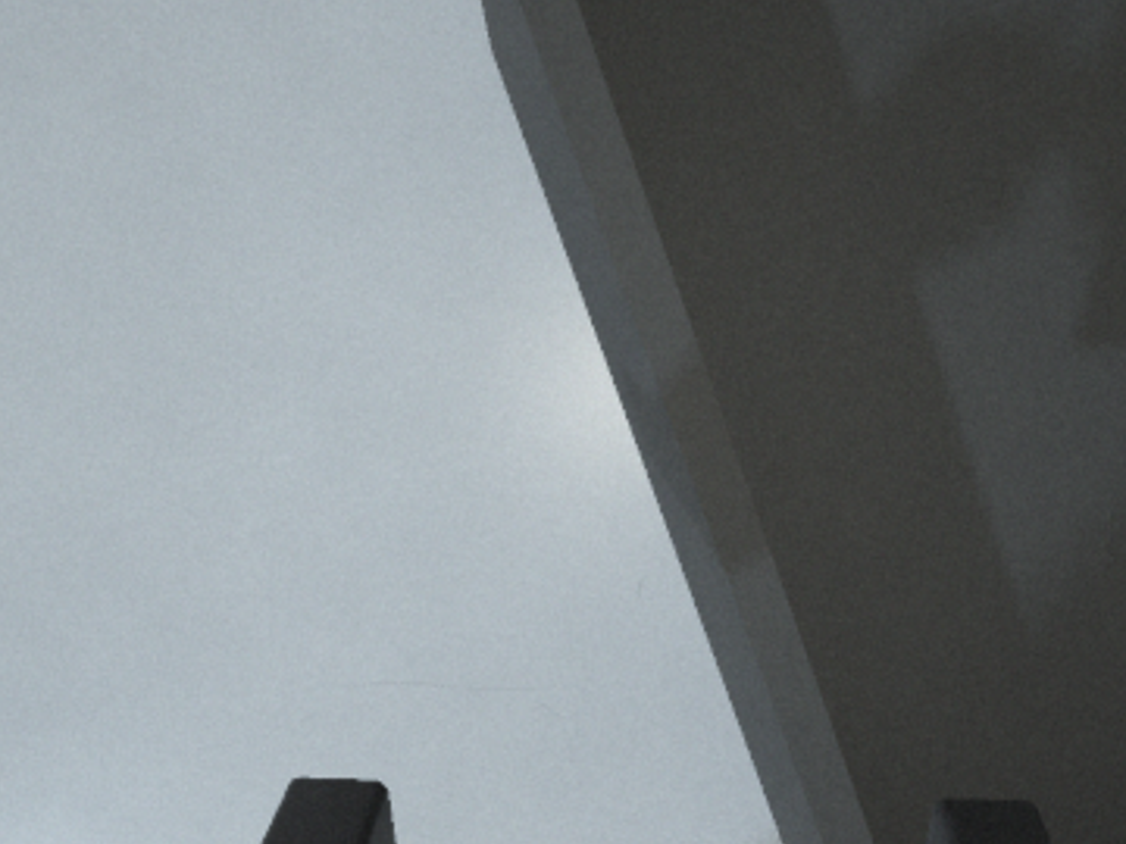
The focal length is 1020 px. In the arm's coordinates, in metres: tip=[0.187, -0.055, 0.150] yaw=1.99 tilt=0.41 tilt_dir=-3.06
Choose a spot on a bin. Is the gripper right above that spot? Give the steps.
Bin: pixel (1124, 351)
Where the gripper would land: (597, 645)
Gap right in the image ≈ 0.106 m
Gap up in the image ≈ 0.060 m
Image right, in the arm's axes = (cos(yaw), sin(yaw)) = (cos(1.99), sin(1.99)) = (-0.407, 0.913)
Image up, in the arm's axes = (-sin(yaw), cos(yaw)) = (-0.913, -0.407)
Move = gap right * image right + gap up * image up = 0.106 * (-0.407, 0.913) + 0.060 * (-0.913, -0.407) = (-0.098, 0.072) m
New position = tip + move = (0.187, -0.055) + (-0.098, 0.072) = (0.089, 0.017) m
Distance to move = sqrt((-0.098)^2 + 0.072^2) = 0.122 m
Lined up (within 0.02 m)? 0.122 >= 0.02, so no
